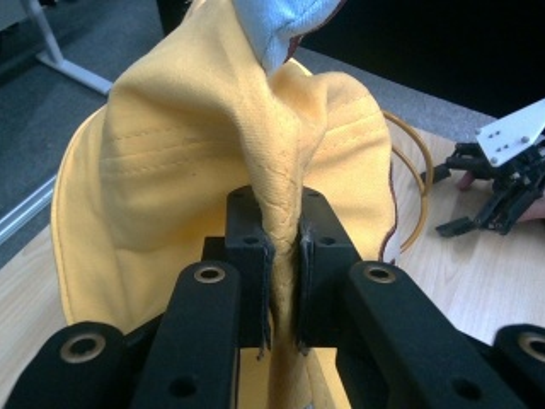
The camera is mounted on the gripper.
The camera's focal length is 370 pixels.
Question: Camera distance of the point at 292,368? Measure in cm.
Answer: 8.8

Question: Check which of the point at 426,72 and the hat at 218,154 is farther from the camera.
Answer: point at 426,72

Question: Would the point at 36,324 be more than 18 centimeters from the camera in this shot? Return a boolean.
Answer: True

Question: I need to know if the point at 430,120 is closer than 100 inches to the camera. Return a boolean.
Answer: True

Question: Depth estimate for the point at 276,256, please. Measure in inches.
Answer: 3.4

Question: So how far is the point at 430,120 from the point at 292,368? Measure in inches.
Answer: 63.4

